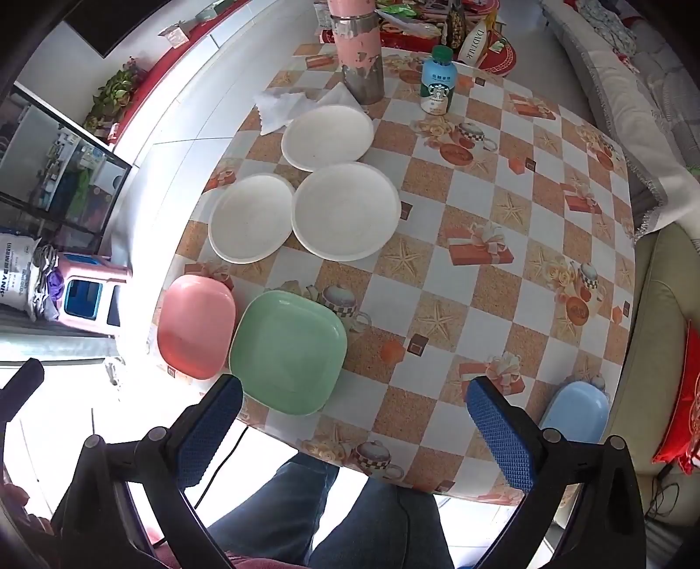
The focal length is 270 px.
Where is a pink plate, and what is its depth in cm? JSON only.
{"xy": [197, 313], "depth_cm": 35.5}
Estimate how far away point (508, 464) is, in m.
0.065
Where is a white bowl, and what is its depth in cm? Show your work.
Position in the image: (346, 210)
Opposite edges: (291, 221), (400, 203)
Size in pixels = sqrt((400 - 291)^2 + (221 - 203)^2) = 110 px
Actual size: about 13.1 cm
Depth = focal length * actual size / size in pixels = 270 * 13.1 / 110 = 32.2 cm
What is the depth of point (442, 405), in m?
0.309
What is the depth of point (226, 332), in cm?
34.4
